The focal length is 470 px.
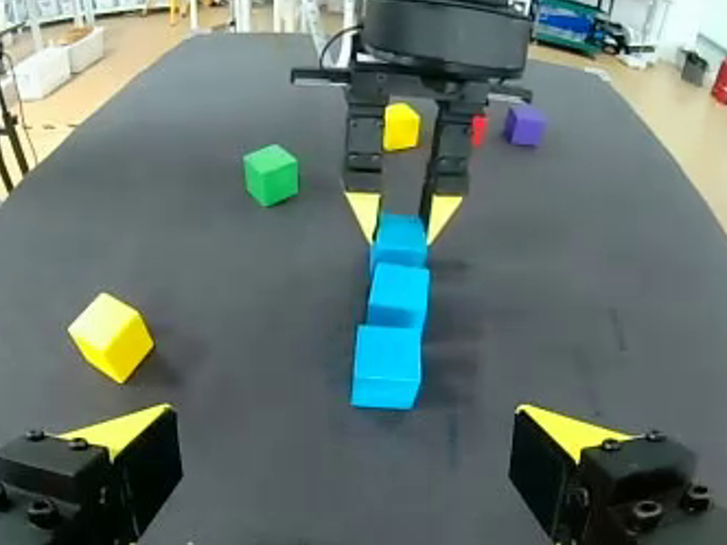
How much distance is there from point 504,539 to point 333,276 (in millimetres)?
181

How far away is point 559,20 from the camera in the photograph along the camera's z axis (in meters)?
3.37

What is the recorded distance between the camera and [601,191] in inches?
15.04

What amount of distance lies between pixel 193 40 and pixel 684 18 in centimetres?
512.7

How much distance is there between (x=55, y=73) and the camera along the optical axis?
2313mm

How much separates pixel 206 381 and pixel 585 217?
31.0 centimetres

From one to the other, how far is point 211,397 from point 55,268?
16.1cm

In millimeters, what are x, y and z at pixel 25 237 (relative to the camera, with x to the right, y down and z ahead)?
(-264, -24, 291)

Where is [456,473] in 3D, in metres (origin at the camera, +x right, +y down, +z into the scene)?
(0.043, 0.095, 0.200)

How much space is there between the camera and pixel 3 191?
153.8cm

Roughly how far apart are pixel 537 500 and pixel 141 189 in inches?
13.91

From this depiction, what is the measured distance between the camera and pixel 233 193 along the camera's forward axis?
1.124ft

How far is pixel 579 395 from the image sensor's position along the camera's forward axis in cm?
23.2

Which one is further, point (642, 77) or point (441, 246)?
point (642, 77)

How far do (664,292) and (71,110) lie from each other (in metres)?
2.78

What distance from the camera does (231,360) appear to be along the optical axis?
0.780 ft

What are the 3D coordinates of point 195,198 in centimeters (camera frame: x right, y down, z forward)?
(-12.8, -5.6, 33.6)

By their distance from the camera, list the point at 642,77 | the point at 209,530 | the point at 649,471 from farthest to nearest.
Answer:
the point at 642,77, the point at 209,530, the point at 649,471

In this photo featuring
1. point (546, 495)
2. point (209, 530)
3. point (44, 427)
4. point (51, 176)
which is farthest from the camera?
point (51, 176)

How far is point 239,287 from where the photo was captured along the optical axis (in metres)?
0.28

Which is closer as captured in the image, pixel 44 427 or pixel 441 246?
pixel 44 427

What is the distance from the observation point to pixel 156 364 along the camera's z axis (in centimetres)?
23.0

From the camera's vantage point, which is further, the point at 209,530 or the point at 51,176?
the point at 51,176
